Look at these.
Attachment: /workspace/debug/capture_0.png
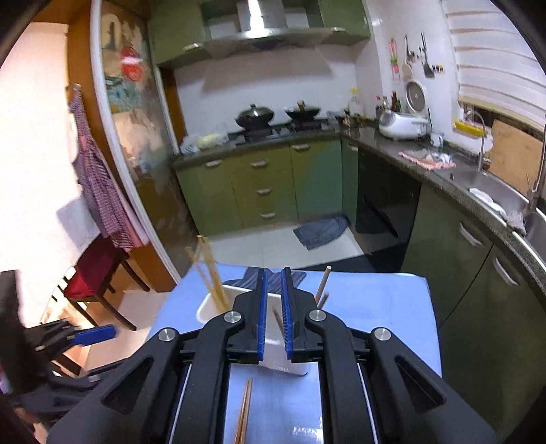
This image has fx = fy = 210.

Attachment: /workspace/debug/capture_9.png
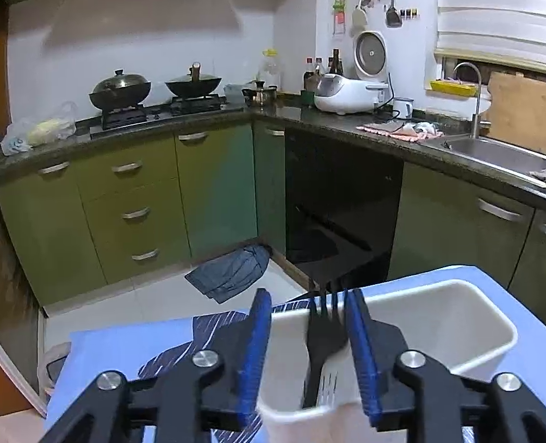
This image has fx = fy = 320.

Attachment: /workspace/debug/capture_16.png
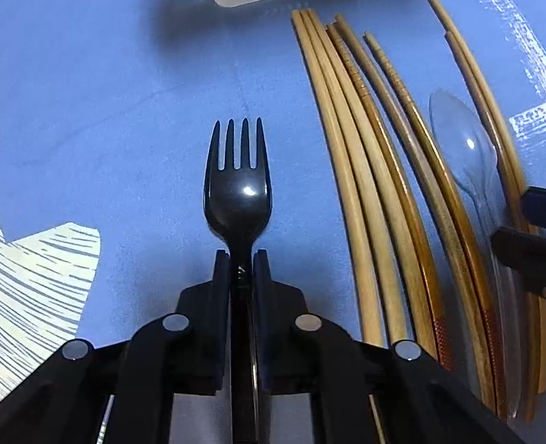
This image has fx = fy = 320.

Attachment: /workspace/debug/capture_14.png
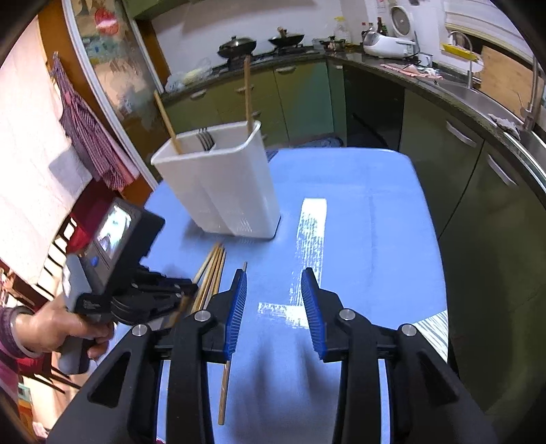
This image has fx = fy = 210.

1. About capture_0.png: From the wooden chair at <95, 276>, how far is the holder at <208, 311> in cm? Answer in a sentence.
A straight line from the wooden chair at <95, 276> to the holder at <208, 311> would be 123.1 centimeters long.
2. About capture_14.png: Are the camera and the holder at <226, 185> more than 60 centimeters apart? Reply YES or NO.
NO
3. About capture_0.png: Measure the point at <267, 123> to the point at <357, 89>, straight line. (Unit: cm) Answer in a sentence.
As the crow flies, the point at <267, 123> to the point at <357, 89> is 100.5 centimeters.
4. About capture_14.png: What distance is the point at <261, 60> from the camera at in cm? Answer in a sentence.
The z-distance from the camera to the point at <261, 60> is 119.4 centimeters.
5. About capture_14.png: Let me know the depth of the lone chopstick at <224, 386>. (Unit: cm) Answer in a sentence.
By my estimate, the lone chopstick at <224, 386> is 19.0 centimeters from the camera.
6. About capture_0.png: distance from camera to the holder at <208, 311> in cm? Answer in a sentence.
The estimated depth of the holder at <208, 311> from the camera is 25.4 centimeters.
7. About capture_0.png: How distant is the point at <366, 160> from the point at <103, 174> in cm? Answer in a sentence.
The point at <103, 174> and the point at <366, 160> sit about 149.7 centimeters from each other.
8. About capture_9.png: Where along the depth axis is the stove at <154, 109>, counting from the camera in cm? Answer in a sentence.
The range from the camera to the stove at <154, 109> is 156.3 centimeters.
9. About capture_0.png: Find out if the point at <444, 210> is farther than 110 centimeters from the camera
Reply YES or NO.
NO
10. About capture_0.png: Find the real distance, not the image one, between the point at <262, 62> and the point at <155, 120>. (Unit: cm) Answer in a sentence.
distance from the point at <262, 62> to the point at <155, 120> is roughly 106.8 centimeters
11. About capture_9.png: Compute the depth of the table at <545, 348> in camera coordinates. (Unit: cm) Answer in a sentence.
The table at <545, 348> lies at roughly 26.8 centimeters from the camera.
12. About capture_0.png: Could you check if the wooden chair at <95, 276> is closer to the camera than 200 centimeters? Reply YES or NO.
YES
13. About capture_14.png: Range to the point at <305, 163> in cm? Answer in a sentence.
Measured from the camera, the point at <305, 163> is 41.1 centimeters away.
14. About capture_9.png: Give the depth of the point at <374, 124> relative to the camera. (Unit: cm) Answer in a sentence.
The estimated depth of the point at <374, 124> from the camera is 111.3 centimeters.
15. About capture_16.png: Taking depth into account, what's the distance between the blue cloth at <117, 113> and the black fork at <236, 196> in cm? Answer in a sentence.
The distance of the blue cloth at <117, 113> from the black fork at <236, 196> is about 7.9 centimeters.
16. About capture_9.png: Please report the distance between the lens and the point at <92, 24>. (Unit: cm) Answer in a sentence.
The z-distance from the camera to the point at <92, 24> is 132.8 centimeters.
